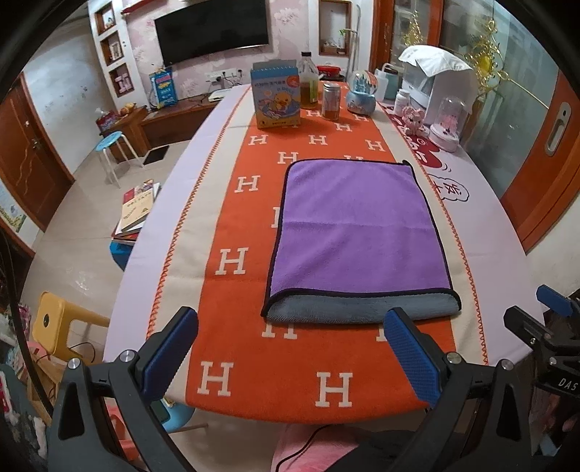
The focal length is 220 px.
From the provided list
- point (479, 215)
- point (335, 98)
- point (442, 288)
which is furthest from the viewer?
point (335, 98)

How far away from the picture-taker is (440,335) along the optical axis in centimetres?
25.1

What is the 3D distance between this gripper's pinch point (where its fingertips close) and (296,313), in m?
0.150

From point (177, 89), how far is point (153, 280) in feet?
8.258

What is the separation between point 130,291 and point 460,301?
53.7 cm

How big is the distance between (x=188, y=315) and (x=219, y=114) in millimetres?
755

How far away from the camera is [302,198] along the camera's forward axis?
394 millimetres

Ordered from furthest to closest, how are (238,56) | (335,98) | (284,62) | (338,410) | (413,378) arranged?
(238,56)
(335,98)
(284,62)
(338,410)
(413,378)

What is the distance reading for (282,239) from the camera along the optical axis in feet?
1.139

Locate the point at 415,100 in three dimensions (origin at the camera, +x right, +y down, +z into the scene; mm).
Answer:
(455, -522, 578)

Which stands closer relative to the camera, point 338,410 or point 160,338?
point 160,338

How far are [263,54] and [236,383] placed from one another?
2426 millimetres

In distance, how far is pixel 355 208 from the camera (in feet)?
1.236

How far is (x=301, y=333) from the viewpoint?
10.73 inches

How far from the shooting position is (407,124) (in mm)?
534

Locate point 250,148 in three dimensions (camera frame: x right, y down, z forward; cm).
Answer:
(-9.4, -23.9, 50.5)

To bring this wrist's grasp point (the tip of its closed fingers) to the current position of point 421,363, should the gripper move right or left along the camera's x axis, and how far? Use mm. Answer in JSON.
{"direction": "right", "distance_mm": 54}

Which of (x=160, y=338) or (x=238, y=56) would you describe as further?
(x=238, y=56)

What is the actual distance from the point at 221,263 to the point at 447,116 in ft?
2.365

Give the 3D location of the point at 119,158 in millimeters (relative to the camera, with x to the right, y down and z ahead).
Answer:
(-1961, -1016, 1884)

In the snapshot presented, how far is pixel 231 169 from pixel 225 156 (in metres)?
0.062

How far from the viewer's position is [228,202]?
1.325 ft

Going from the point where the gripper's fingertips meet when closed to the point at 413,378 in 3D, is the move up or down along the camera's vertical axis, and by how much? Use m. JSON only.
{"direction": "down", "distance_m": 0.023}

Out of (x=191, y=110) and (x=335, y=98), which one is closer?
(x=335, y=98)

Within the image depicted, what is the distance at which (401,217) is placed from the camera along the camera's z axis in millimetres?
362

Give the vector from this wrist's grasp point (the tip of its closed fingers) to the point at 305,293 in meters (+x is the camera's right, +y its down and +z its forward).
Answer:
(0.022, 0.027, 0.155)

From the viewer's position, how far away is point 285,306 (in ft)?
0.908
